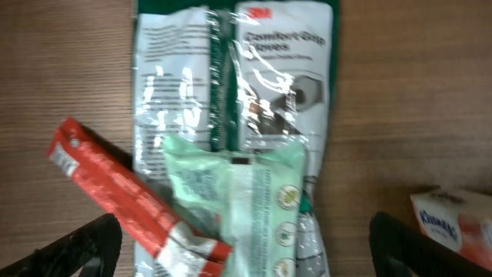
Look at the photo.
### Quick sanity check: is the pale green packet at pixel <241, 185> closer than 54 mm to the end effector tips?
yes

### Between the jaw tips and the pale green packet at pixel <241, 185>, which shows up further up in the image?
the pale green packet at pixel <241, 185>

